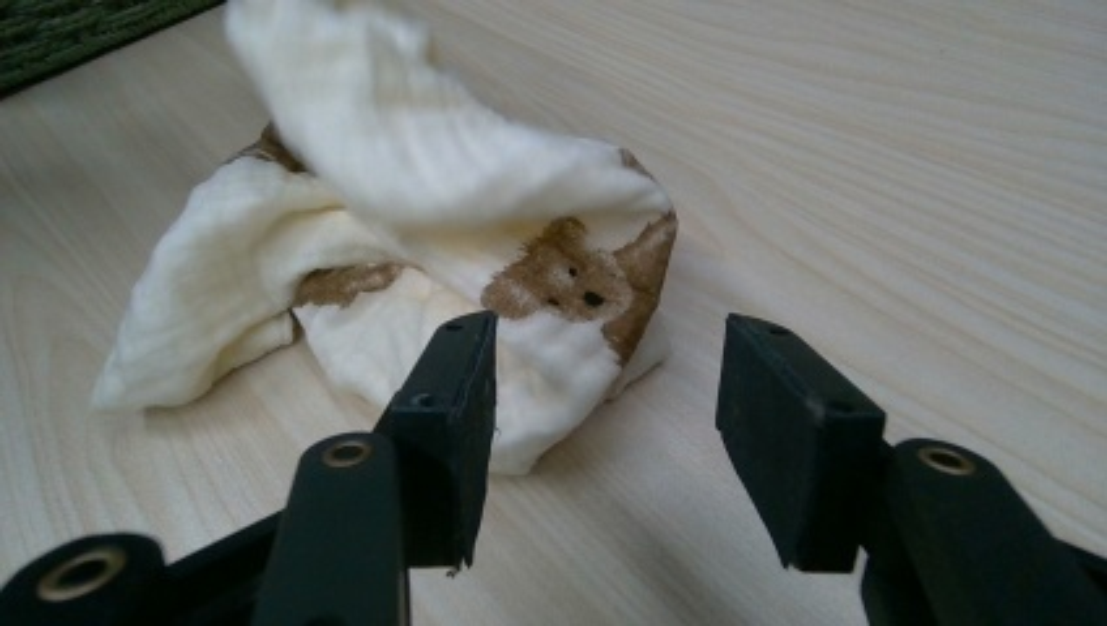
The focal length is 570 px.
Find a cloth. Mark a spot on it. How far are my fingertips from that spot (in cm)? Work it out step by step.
Where the fingertips would meet: at (597, 346), depth ≈ 11.2 cm
Cloth: at (405, 215), depth ≈ 13.4 cm
Forward = object depth - fingertip depth = 13.4 - 11.2 = 2.2 cm
Right of the fingertips ≈ -4.4 cm
Down from the fingertips ≈ -3.0 cm
Total distance = sqrt(forward^2 + right^2 + down^2) = sqrt(2.2^2 + (-4.4)^2 + (-3.0)^2) = 5.8 cm
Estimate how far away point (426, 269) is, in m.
0.15
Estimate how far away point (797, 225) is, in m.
0.19
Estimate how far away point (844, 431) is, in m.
0.07
